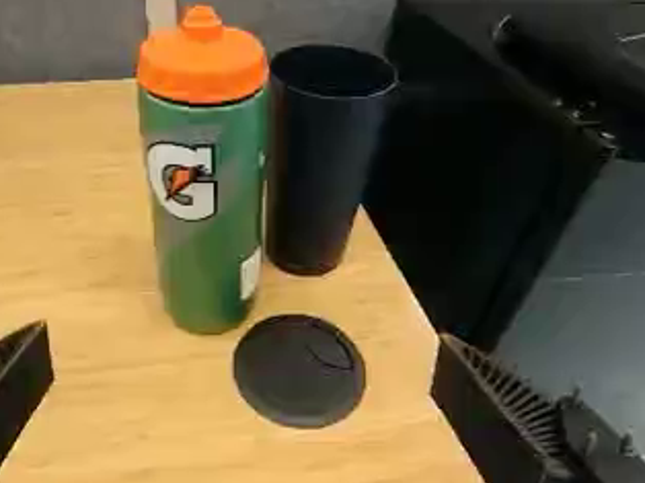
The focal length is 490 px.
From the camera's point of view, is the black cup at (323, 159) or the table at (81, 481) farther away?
black cup
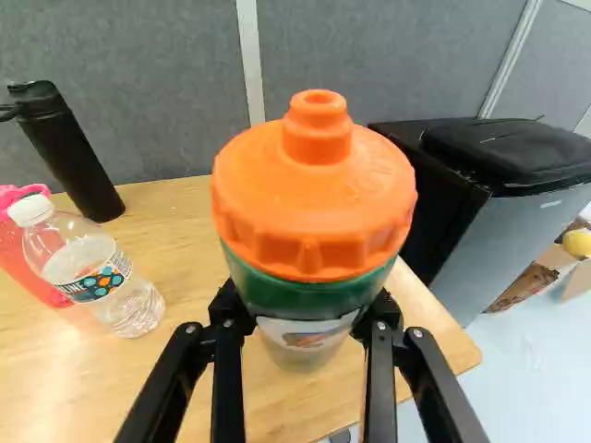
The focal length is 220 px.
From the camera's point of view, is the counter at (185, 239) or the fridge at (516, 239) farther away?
fridge
